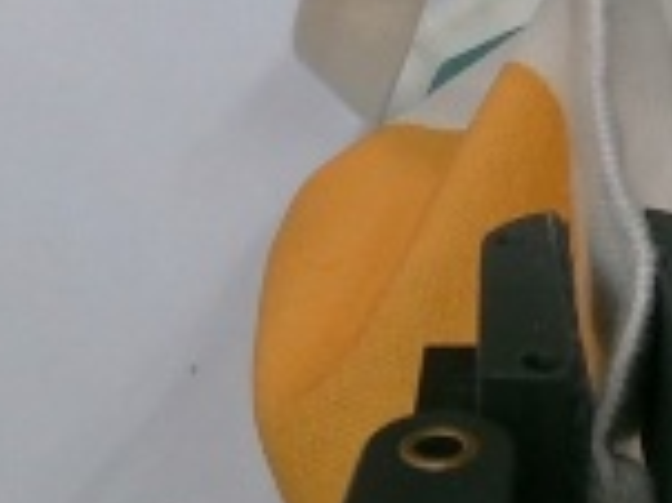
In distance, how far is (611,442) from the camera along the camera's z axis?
0.091 m

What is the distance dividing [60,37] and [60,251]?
0.242ft

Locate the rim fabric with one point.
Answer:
(629,86)

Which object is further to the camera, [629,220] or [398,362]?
[398,362]

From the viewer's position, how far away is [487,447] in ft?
0.235

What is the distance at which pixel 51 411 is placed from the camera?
0.240 meters

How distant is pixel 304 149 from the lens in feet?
0.822

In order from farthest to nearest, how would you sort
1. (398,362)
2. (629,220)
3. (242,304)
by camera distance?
(242,304), (398,362), (629,220)

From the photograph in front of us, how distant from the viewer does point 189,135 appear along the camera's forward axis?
265mm

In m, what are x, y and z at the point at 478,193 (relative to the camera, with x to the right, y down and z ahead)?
(0.020, -0.008, 0.135)

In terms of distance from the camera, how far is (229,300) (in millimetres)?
238

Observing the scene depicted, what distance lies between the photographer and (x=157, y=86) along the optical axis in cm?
27.7

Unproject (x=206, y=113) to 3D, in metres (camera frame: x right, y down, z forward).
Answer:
(-0.033, -0.037, 0.267)

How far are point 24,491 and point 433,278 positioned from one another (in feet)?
0.460

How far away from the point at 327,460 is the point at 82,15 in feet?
0.695

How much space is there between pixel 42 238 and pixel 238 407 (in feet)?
0.255

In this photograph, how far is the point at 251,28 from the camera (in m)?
0.276
